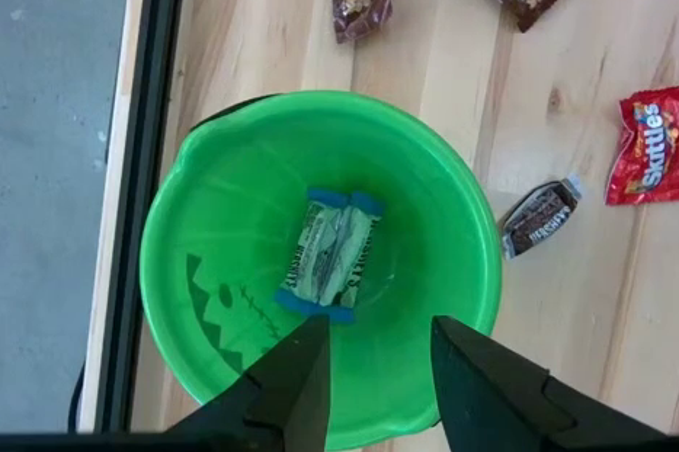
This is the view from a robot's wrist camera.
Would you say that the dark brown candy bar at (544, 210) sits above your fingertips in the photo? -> Yes.
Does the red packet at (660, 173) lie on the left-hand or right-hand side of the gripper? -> Right.
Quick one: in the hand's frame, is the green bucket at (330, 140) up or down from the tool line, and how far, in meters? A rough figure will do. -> 0.03m up.
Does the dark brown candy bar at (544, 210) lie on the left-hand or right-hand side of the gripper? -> Right.
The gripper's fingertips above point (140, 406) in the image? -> Yes.
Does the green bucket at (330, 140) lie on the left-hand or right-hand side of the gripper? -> Left.
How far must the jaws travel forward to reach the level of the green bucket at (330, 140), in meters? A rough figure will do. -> ~0.16m.
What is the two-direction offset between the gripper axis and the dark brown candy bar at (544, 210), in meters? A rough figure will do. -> 0.13m to the right and 0.03m down.
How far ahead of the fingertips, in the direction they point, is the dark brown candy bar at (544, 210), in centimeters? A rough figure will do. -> ~22cm.
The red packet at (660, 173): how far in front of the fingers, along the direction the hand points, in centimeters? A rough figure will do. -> ~22cm.
